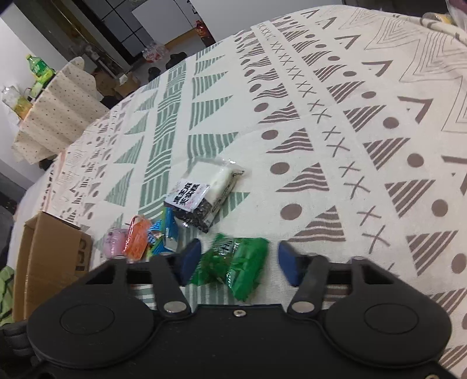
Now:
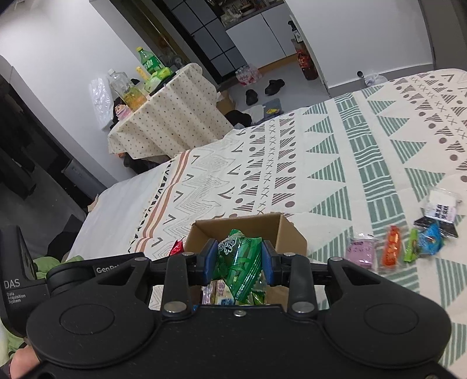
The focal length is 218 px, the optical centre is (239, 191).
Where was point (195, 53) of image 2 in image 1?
[106, 39]
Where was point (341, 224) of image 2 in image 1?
[117, 212]
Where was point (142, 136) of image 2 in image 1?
[34, 142]
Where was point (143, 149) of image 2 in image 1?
[37, 153]
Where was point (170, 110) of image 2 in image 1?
[51, 112]
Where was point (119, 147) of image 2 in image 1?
[19, 156]
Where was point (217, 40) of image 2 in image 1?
[126, 21]
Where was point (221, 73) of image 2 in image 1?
[132, 54]
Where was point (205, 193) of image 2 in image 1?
[65, 189]
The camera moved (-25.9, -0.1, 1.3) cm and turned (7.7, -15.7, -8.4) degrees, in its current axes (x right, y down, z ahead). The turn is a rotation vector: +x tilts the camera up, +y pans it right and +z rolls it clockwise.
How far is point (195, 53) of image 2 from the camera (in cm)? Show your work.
Same point in image 1: (106, 39)
Lens distortion: too large to triangulate
Depth ≈ 279.5 cm
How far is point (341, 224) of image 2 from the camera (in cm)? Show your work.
Same point in image 1: (117, 212)
Lens distortion: too large to triangulate
Depth ≈ 30.7 cm
